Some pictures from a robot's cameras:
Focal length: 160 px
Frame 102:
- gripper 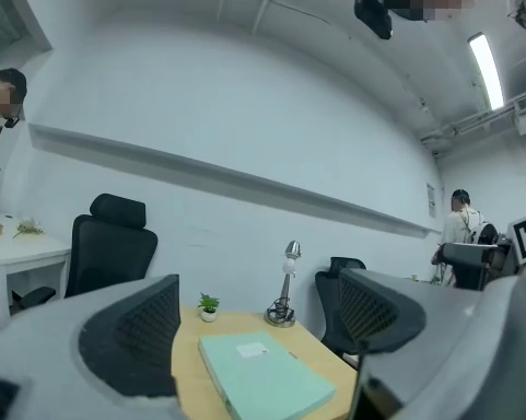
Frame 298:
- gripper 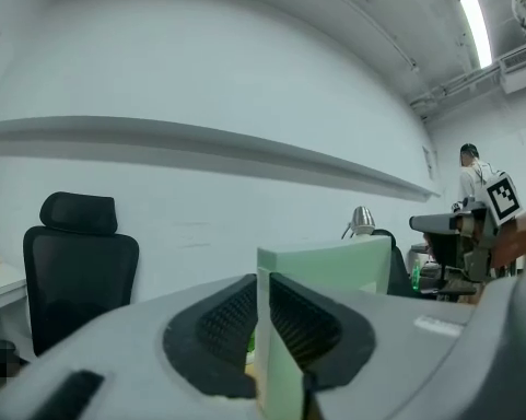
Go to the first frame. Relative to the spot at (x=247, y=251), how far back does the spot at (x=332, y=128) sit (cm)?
18
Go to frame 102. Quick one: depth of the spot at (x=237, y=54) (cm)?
106
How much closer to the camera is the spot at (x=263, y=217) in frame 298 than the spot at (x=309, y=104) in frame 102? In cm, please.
37
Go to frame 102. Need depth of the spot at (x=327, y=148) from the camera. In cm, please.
127
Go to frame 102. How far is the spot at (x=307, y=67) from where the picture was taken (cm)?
132
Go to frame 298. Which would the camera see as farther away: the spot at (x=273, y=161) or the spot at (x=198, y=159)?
spot at (x=273, y=161)
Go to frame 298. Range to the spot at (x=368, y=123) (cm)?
118
